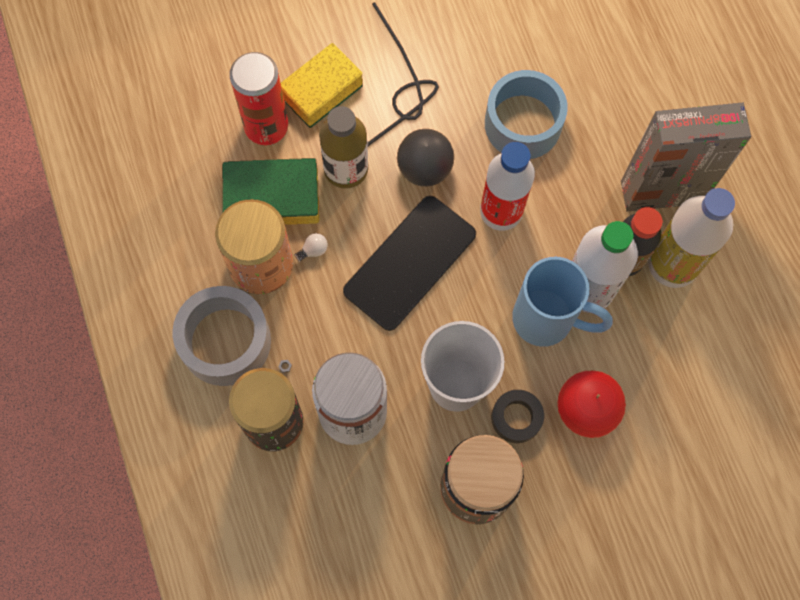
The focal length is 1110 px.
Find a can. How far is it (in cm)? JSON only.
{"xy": [254, 246], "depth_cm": 116.7}
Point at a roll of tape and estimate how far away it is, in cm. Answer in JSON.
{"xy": [533, 89], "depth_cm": 132.4}
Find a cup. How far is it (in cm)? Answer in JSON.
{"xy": [461, 364], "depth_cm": 124.0}
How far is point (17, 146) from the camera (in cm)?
206.7
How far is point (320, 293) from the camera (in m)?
1.27
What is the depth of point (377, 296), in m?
1.26
